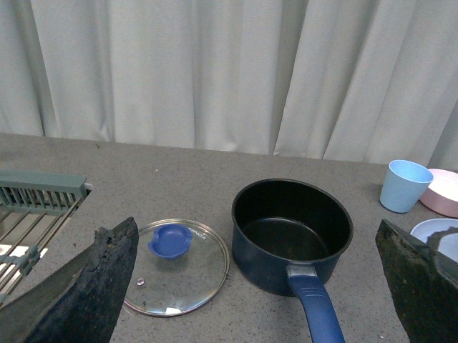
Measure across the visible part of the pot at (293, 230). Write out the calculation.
Actual span ≈ 13.9 cm
Opposite edges: (233, 256), (335, 263)
Apparent span = √((335 - 233)² + (263 - 256)²) = 102 px
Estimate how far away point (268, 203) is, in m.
0.487
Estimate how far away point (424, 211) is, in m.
0.565
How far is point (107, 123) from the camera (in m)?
0.715
